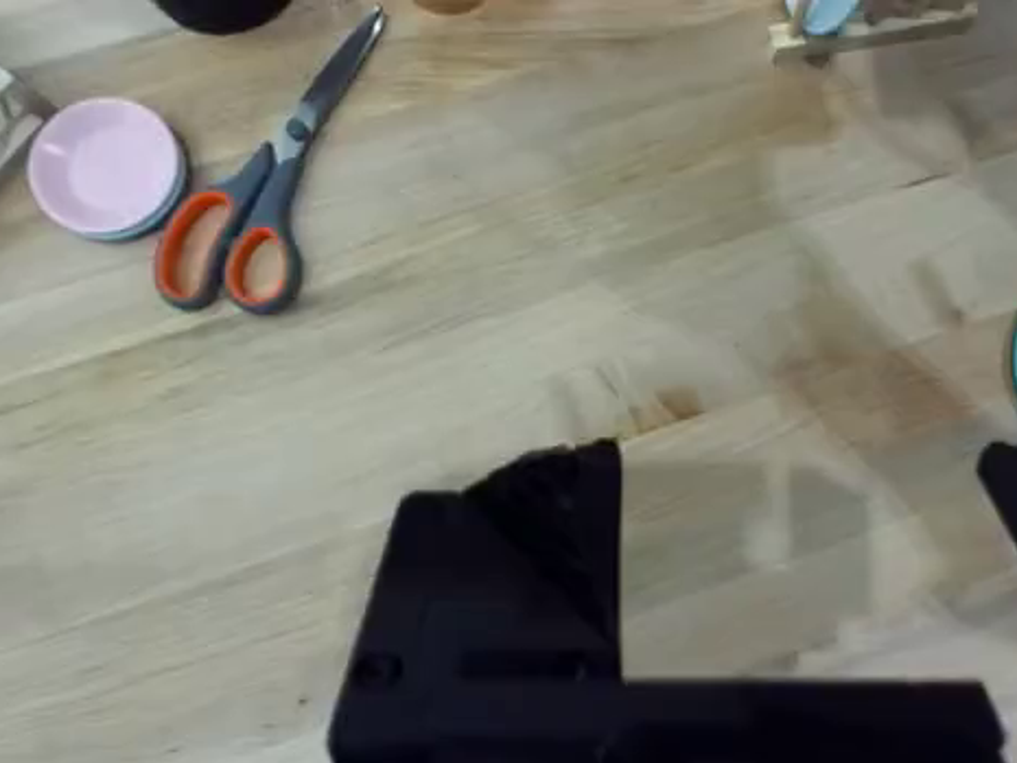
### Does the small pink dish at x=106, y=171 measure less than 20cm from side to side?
Yes.

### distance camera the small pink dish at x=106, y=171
About 44.6cm.

